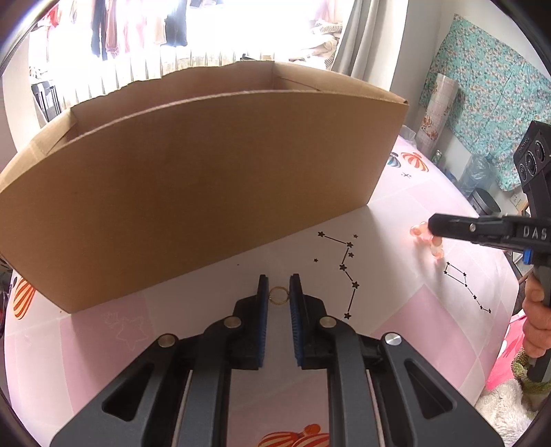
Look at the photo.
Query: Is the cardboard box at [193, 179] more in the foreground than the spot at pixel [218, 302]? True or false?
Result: true
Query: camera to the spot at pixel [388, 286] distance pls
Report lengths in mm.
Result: Maybe 143 millimeters.
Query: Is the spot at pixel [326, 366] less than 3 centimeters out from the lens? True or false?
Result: false
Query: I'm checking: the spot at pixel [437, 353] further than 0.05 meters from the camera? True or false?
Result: true
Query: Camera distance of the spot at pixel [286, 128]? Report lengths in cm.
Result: Estimated at 9 centimeters.
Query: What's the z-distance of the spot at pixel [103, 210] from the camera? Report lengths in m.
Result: About 0.07 meters from the camera.
